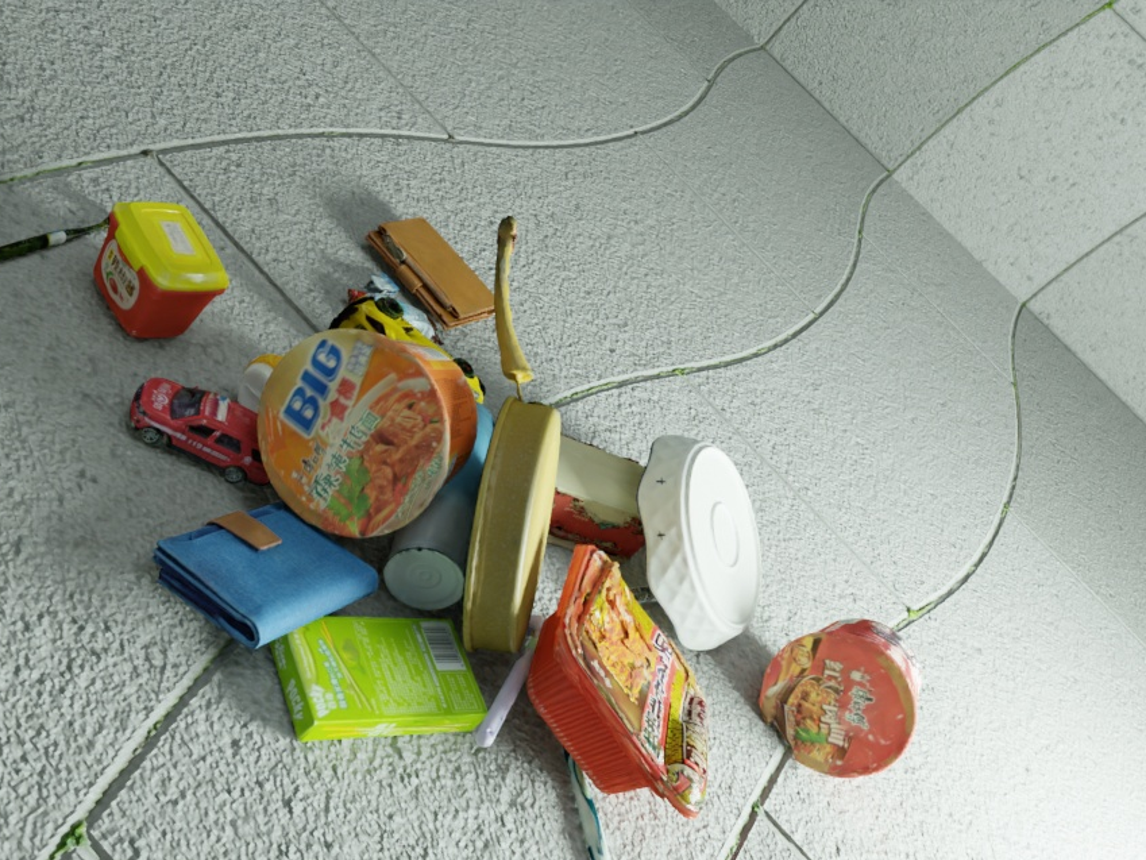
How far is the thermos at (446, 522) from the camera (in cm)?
102.8
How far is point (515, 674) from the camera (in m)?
0.93
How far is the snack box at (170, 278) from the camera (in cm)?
97.7
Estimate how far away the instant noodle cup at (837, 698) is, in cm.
115.0
